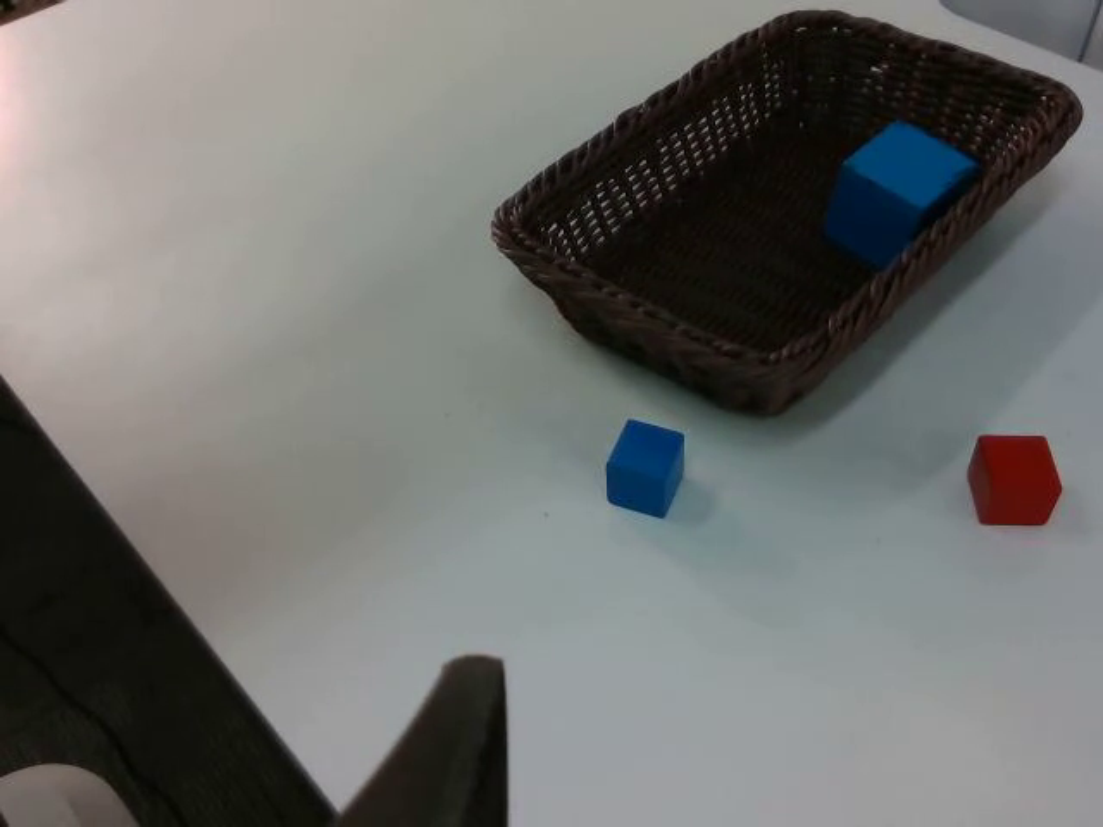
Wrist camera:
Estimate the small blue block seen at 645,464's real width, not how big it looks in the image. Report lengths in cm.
Around 3.5 cm, I'd say.
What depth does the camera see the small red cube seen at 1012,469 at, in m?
It's roughly 0.454 m from the lens.
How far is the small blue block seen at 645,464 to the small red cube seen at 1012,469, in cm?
That's roughly 15.6 cm.
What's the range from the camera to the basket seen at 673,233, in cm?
60.0 cm, roughly.
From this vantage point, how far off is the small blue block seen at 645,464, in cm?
The camera is 46.2 cm from the small blue block seen at 645,464.
